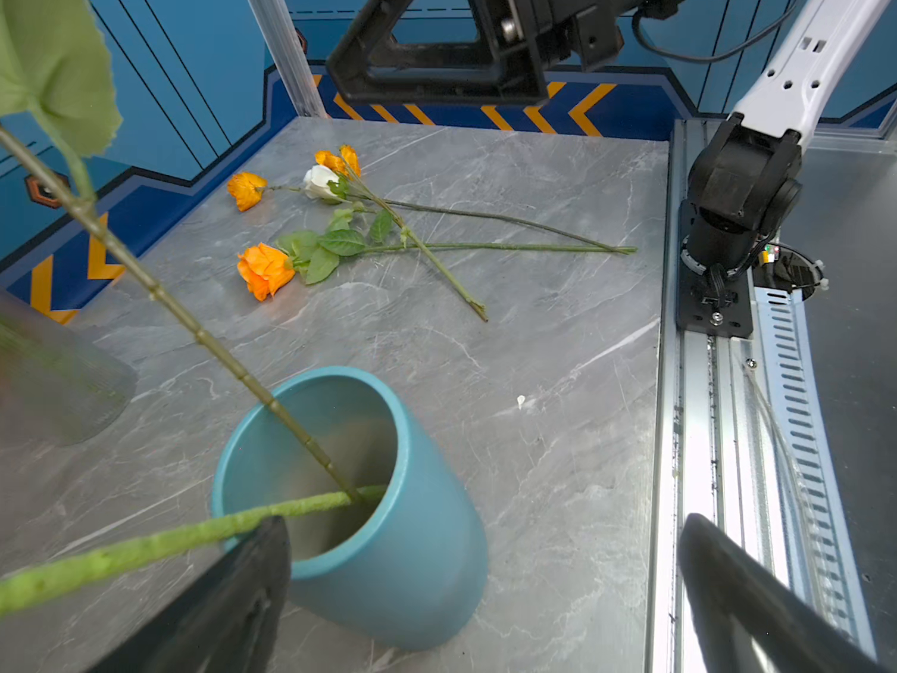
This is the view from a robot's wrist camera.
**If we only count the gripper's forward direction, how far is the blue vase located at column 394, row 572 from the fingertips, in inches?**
1.3 inches

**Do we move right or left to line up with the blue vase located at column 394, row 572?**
left

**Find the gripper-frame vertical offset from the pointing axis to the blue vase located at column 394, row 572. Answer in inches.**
down: 2.5 inches

